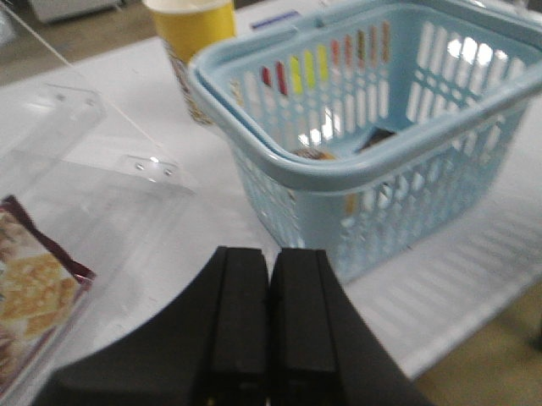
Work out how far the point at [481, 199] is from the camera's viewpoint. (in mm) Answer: The depth is 473 mm.
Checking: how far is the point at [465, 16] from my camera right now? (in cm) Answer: Roughly 44.7 cm from the viewpoint.
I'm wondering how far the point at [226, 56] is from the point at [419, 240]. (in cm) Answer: Somewhere around 28.2 cm.
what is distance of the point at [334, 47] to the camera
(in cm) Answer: Maybe 47.9 cm.
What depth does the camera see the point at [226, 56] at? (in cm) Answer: Somewhere near 42.0 cm.
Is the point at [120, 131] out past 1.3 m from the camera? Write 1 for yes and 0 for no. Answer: 0
